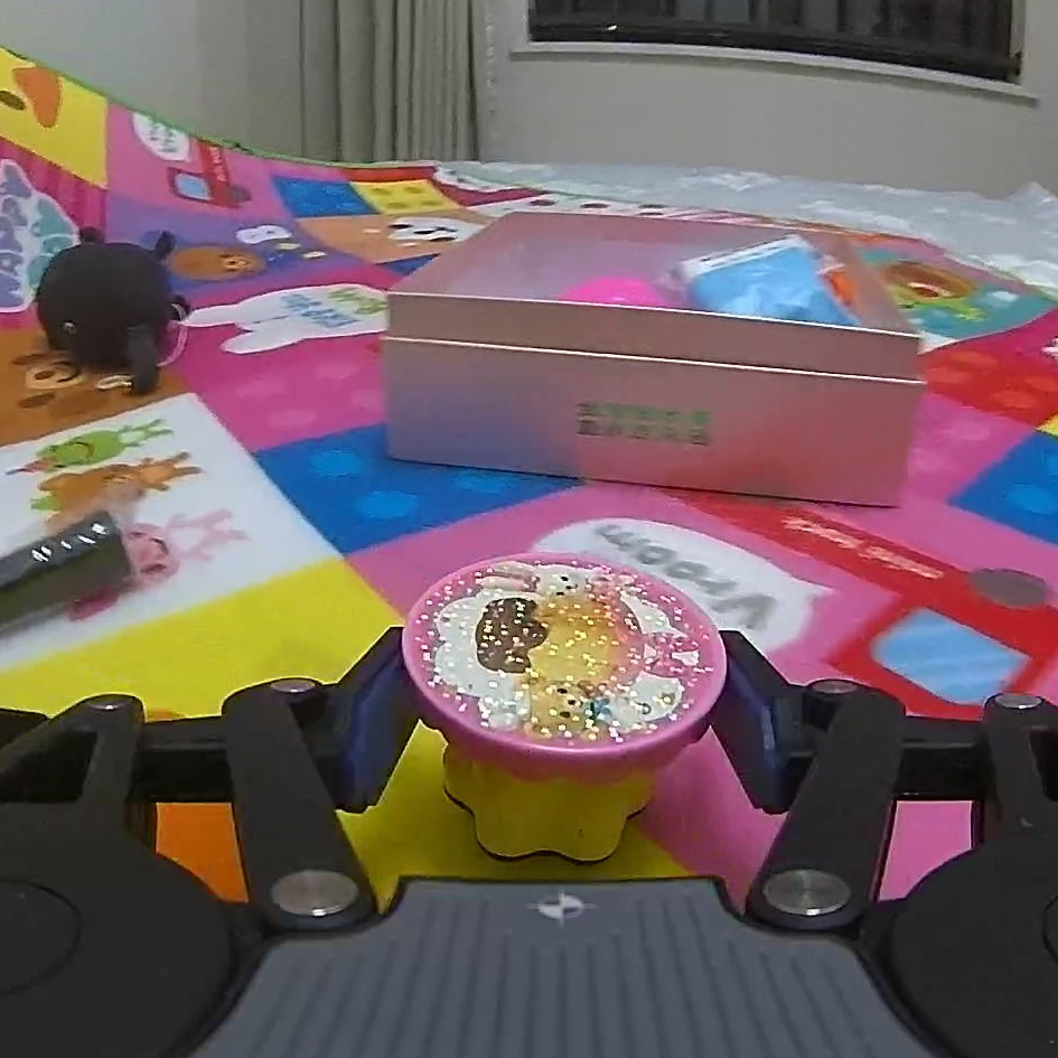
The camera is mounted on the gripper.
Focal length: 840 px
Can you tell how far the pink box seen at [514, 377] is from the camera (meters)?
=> 0.303 meters.
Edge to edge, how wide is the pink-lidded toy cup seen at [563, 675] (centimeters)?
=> It measures about 4.1 centimeters.
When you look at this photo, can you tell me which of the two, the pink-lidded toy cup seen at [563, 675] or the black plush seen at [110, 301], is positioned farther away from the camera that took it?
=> The black plush is more distant.
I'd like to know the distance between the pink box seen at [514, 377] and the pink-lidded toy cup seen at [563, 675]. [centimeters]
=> Just about 19.6 centimeters.
